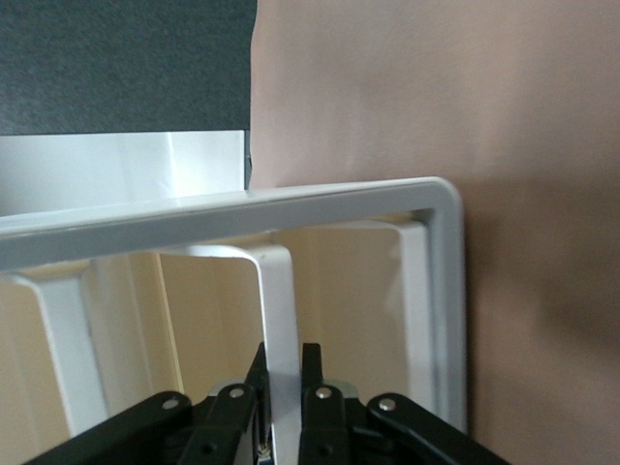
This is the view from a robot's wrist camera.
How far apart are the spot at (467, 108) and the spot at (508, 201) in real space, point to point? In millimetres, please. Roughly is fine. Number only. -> 45
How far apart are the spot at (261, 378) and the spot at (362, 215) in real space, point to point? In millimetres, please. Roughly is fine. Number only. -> 71
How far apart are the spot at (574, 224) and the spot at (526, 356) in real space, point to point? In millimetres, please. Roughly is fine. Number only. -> 56
